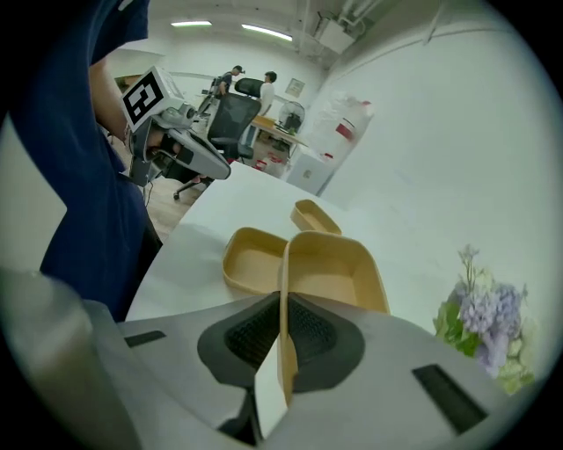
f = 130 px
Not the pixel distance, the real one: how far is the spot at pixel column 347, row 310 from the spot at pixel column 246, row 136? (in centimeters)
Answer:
Roughly 242.1 centimeters in a straight line.
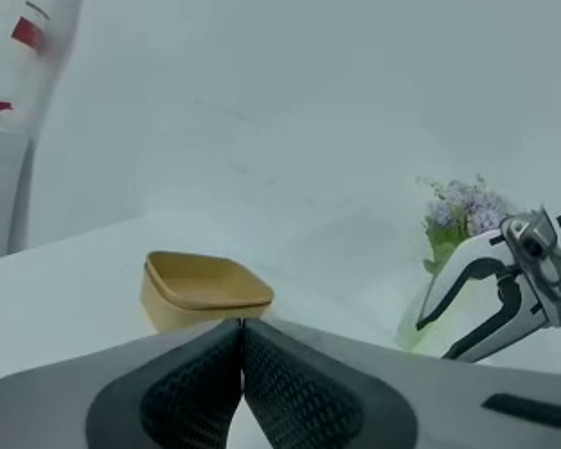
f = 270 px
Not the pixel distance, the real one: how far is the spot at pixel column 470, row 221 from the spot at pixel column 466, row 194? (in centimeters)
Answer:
Roughly 5.8 centimeters in a straight line.
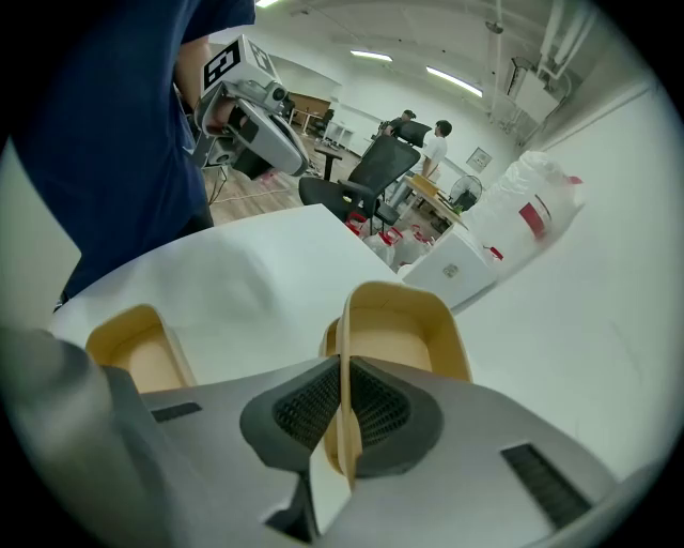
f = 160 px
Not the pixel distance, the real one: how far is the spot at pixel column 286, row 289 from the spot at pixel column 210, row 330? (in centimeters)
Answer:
Roughly 11.5 centimeters in a straight line.
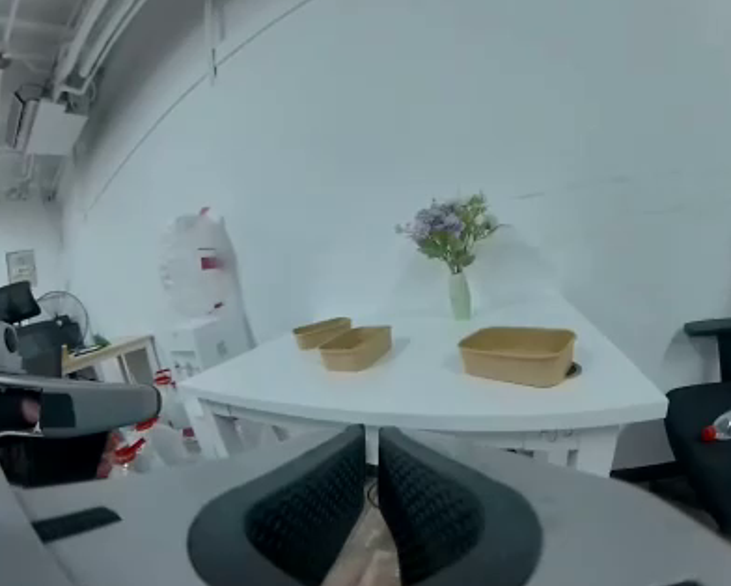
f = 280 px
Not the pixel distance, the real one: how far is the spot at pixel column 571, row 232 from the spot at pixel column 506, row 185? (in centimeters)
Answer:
Roughly 24.1 centimeters in a straight line.
